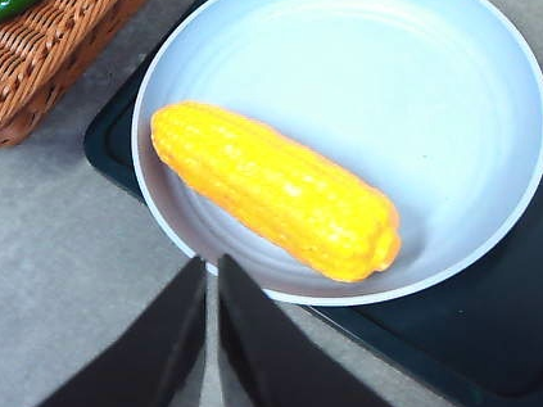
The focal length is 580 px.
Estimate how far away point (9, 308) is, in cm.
29.8
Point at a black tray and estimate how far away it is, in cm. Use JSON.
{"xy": [505, 337], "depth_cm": 24.0}
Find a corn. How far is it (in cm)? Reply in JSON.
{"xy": [303, 202], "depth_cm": 23.9}
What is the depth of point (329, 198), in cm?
23.6
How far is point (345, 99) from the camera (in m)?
0.31
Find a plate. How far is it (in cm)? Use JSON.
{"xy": [380, 63], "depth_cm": 31.7}
